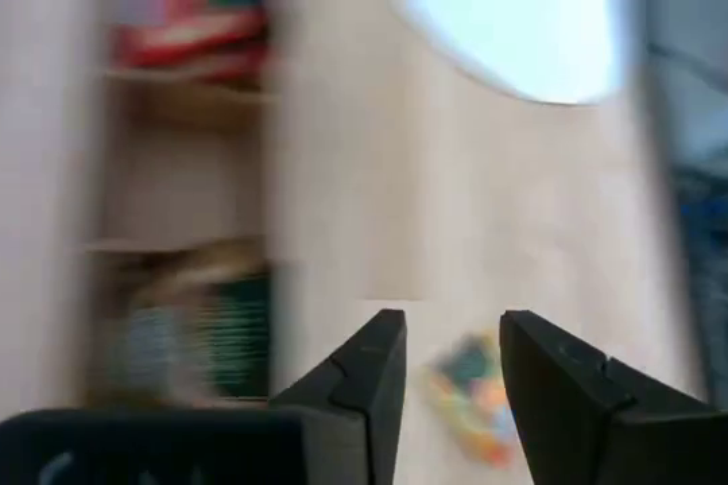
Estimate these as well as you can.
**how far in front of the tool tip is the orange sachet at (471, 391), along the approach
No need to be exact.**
14 centimeters

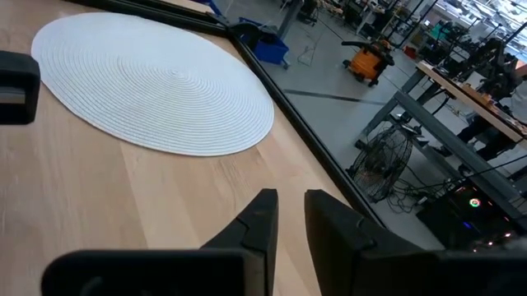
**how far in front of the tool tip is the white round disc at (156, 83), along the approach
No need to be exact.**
32 centimeters

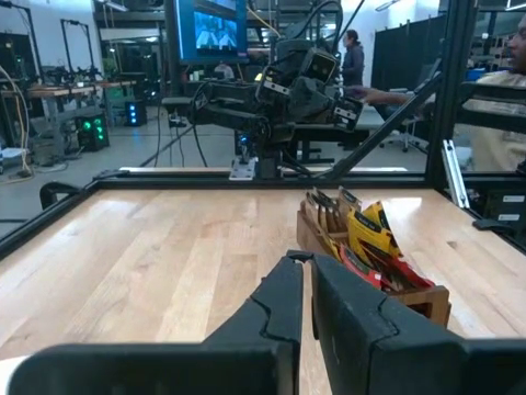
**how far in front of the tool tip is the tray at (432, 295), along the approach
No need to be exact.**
16 centimeters

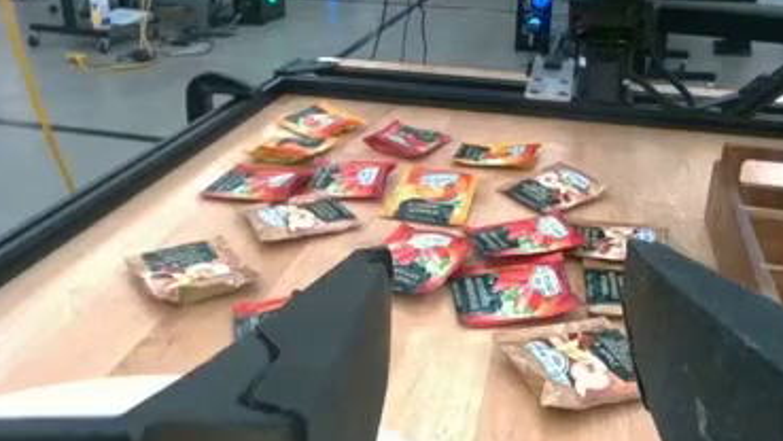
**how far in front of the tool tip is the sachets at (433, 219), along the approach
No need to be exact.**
37 centimeters

